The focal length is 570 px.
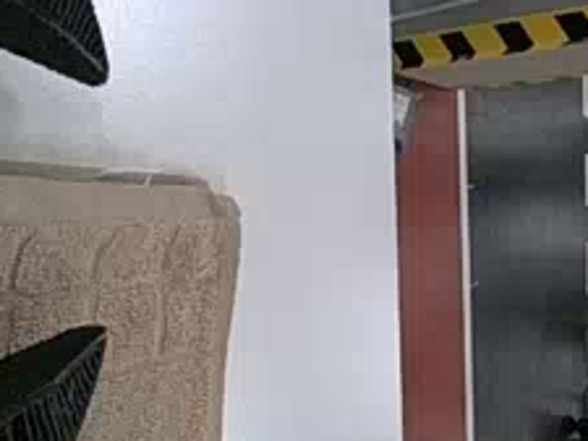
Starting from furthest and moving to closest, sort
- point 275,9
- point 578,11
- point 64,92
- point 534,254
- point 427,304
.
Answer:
point 534,254 > point 427,304 > point 578,11 > point 275,9 > point 64,92

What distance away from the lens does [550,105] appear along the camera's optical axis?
4.466m

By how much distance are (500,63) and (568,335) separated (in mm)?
3848

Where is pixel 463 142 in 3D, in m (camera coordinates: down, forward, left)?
(-0.406, 2.871, -0.878)

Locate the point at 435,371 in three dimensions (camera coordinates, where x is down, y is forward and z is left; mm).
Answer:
(703, 2617, -657)

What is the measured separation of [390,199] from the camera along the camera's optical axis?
0.398 metres

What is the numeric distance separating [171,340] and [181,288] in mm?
22

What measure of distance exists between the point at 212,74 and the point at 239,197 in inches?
2.35

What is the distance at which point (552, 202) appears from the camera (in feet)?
14.956

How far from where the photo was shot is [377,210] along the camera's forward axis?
0.384 metres

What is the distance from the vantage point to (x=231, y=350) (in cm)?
27.7

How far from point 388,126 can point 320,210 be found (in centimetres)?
9.9

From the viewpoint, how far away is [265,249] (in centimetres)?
29.5

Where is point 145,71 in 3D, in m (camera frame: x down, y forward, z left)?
(-0.062, 0.236, 0.061)

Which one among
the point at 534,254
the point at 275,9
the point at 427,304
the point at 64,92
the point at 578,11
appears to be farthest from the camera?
the point at 534,254

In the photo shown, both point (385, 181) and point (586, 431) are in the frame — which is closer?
point (385, 181)

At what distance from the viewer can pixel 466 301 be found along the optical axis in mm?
2897

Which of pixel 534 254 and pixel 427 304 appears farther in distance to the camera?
pixel 534 254

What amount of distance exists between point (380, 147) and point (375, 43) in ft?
0.233

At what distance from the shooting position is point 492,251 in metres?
3.246

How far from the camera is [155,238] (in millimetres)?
236

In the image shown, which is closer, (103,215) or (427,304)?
(103,215)

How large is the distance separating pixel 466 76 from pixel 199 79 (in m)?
2.244
